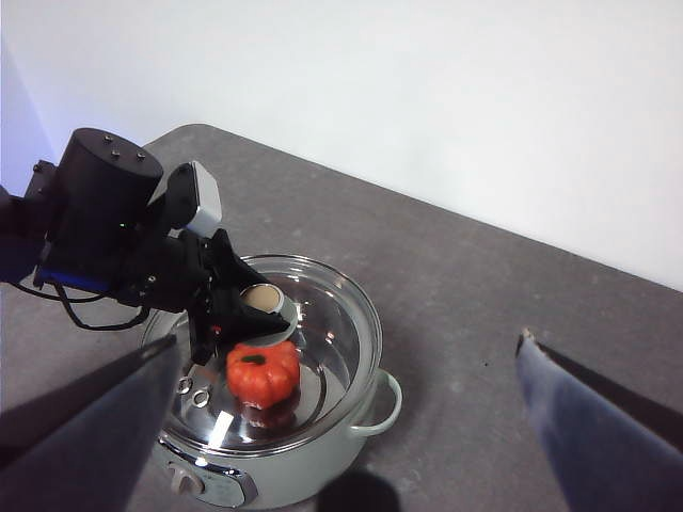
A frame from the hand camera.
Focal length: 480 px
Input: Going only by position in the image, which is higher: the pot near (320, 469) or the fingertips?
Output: the fingertips
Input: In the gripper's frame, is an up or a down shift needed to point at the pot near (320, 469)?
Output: down
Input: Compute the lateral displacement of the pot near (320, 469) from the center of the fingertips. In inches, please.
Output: 1.1 inches left
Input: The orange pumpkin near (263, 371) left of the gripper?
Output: yes
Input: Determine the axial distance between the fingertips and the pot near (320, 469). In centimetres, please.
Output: approximately 24.0 centimetres
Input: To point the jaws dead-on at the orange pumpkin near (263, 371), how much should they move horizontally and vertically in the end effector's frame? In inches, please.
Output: 3.5 inches left, 8.7 inches down
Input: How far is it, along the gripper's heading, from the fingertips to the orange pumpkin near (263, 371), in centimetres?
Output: approximately 30.6 centimetres
